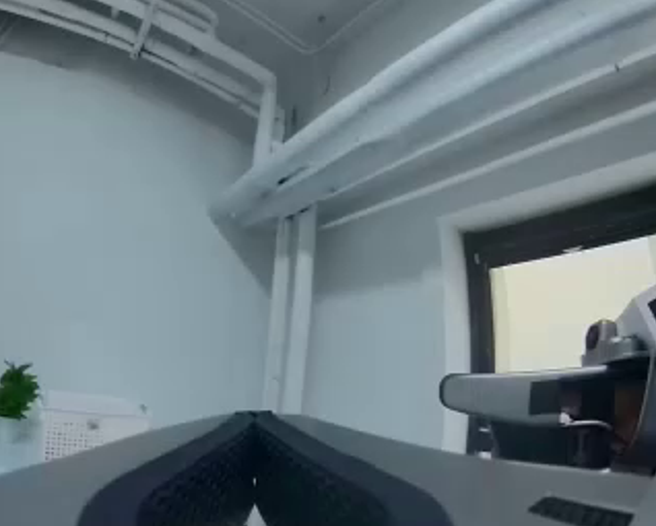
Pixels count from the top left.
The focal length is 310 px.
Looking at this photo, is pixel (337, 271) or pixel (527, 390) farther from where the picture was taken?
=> pixel (337, 271)
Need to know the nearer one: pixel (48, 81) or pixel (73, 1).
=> pixel (73, 1)
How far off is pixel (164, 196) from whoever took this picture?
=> about 155.0 cm
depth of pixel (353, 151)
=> about 123.8 cm
